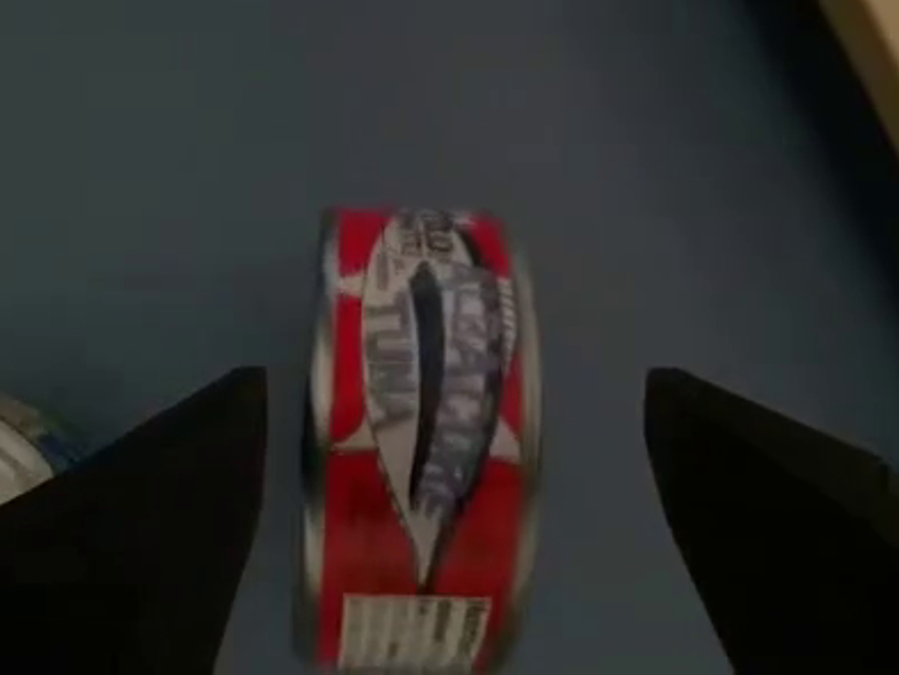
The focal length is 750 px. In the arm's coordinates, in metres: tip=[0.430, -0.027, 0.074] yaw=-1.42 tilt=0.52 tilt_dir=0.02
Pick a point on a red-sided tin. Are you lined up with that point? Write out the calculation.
Red-sided tin: at (419, 424)
Going straight down, the gripper lands at: (458, 395)
Error right in the picture ≈ -0.006 m
Error up in the picture ≈ -0.004 m
Picture right, in the arm's axes = (cos(yaw), sin(yaw)) = (cos(-1.42), sin(-1.42)) = (0.150, -0.989)
Picture up, in the arm's axes = (-sin(yaw), cos(yaw)) = (0.989, 0.150)
Move = error right * picture right + error up * picture up = -0.006 * (0.150, -0.989) + (-0.004) * (0.989, 0.150) = (-0.005, 0.005) m
New position = tip + move = (0.430, -0.027) + (-0.005, 0.005) = (0.425, -0.022) m
Length of the move = sqrt((-0.005)^2 + 0.005^2) = 0.007 m
Lined up (within 0.02 m)? 0.007 < 0.02, so yes
